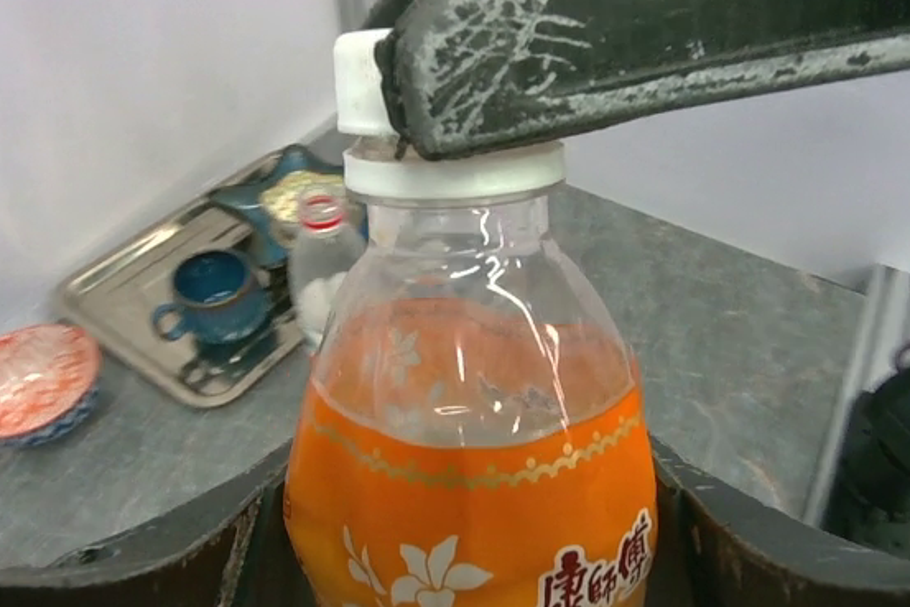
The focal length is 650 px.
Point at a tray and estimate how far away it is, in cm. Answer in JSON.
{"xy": [109, 296], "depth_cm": 66.5}
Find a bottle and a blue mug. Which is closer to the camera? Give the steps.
Bottle: at (471, 489), depth ≈ 7.9 cm
Blue mug: at (219, 305), depth ≈ 58.0 cm
Compare the depths: 7.9 < 58.0
Closer: bottle
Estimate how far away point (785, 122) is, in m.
0.678
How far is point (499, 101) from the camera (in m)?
0.071
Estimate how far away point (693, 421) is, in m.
0.589
